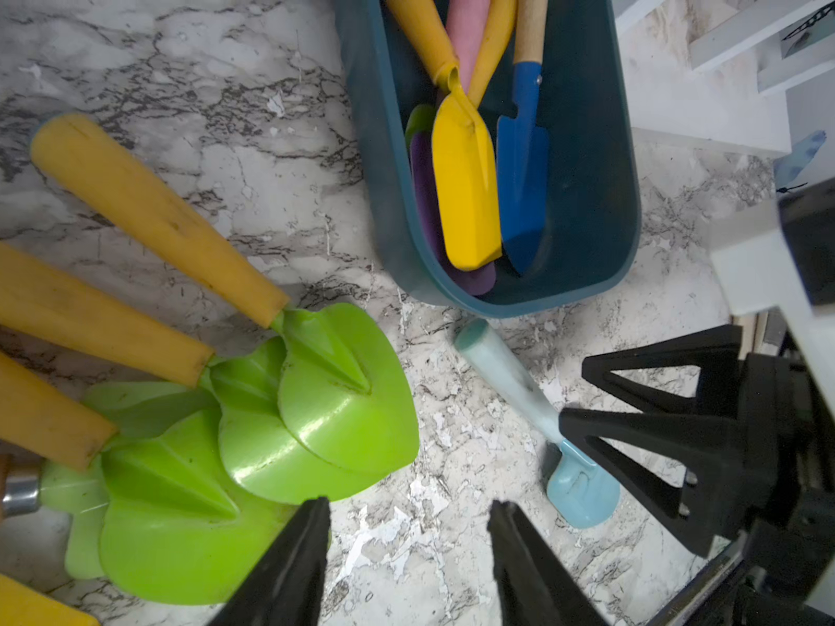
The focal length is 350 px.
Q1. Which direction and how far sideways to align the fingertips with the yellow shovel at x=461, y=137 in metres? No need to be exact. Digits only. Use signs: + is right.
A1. +0.03

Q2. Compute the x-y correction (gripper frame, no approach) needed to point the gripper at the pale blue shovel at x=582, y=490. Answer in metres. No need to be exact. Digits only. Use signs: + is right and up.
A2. +0.13, -0.13

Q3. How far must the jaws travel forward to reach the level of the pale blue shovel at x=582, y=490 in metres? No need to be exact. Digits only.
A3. 0.11

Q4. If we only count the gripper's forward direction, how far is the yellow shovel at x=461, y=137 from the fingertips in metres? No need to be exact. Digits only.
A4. 0.14

